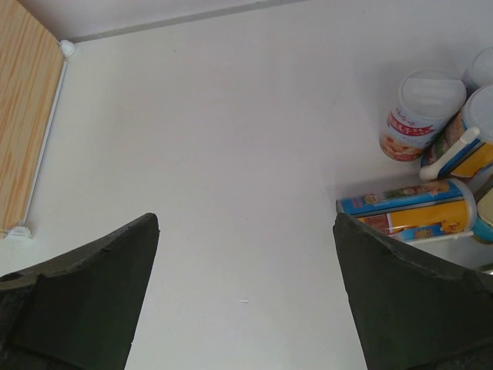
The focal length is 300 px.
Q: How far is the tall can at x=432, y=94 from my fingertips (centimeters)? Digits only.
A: 28.9
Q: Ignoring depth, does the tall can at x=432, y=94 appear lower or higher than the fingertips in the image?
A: higher
